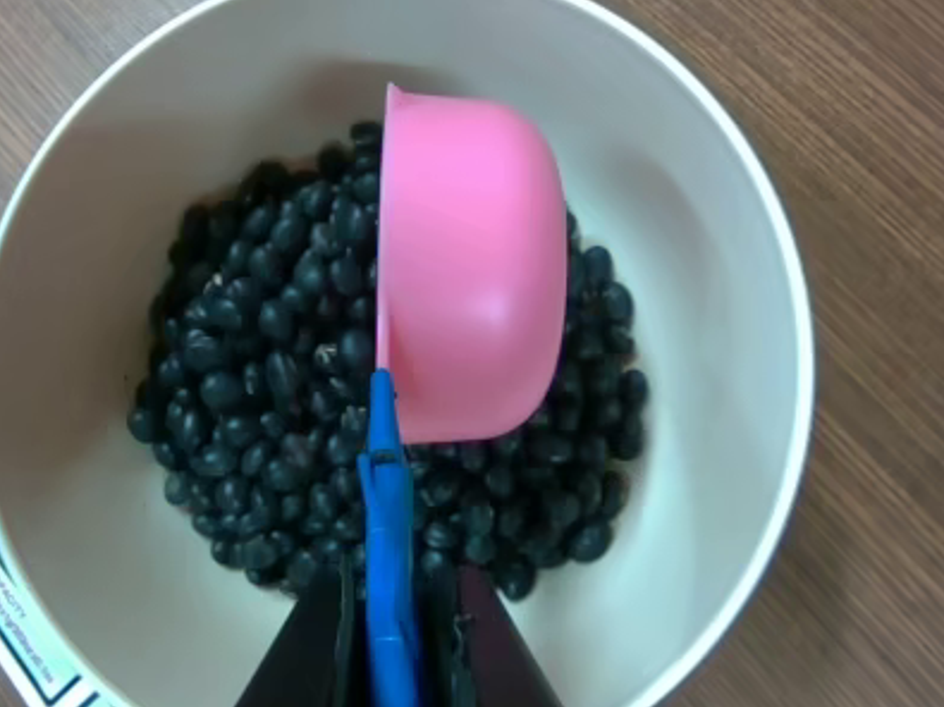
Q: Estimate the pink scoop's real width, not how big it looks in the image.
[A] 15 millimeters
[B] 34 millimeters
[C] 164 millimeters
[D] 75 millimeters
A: [B]
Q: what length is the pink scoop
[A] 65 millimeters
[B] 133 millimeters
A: [A]
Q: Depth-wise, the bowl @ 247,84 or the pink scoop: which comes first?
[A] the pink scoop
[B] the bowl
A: [A]
